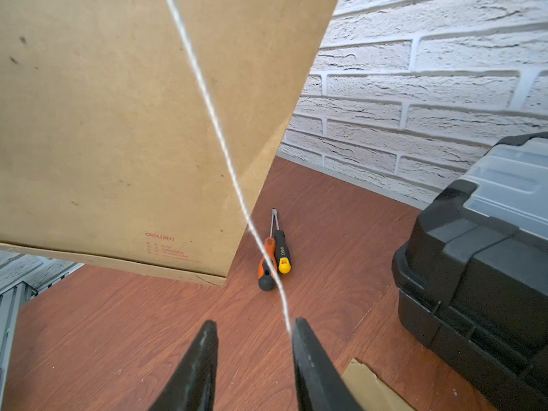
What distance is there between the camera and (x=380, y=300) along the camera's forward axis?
337 mm

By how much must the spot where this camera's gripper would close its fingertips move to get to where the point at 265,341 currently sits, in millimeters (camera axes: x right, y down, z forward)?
(-6, 126, 227)

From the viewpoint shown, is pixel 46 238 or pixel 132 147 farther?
pixel 46 238

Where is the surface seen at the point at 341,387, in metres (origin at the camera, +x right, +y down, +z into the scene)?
(0.018, 0.045, 0.064)

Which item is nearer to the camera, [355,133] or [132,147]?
[132,147]

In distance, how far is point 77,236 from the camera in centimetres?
18.0

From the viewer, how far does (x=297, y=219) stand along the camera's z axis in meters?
0.481

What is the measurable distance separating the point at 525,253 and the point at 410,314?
139 millimetres

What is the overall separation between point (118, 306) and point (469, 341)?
0.503 m

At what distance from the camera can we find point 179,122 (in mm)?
113

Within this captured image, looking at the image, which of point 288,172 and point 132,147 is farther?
point 288,172

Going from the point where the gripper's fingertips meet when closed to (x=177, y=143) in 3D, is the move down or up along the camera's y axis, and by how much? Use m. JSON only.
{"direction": "up", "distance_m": 0.081}

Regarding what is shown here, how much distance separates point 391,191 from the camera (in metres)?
0.502

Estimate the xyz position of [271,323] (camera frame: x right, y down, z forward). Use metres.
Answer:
(-0.006, 0.160, 0.339)

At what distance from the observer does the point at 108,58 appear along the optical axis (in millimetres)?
94

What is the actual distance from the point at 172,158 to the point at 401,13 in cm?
39.2

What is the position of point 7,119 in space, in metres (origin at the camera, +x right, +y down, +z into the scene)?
(-0.145, -0.044, 0.113)

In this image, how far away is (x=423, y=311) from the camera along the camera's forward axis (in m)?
0.241

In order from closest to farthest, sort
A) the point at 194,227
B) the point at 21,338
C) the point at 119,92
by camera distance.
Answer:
the point at 119,92, the point at 194,227, the point at 21,338

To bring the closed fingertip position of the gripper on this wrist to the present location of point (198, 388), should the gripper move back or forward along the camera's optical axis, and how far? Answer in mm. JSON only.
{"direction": "back", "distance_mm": 30}

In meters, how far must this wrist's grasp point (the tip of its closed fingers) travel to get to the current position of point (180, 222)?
0.100

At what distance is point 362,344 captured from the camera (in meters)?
0.301

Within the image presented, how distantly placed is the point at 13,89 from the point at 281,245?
0.359 metres

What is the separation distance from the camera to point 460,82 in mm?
329

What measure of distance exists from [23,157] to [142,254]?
100 mm

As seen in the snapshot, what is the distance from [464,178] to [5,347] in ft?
2.405

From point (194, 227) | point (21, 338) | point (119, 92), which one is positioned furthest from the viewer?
point (21, 338)
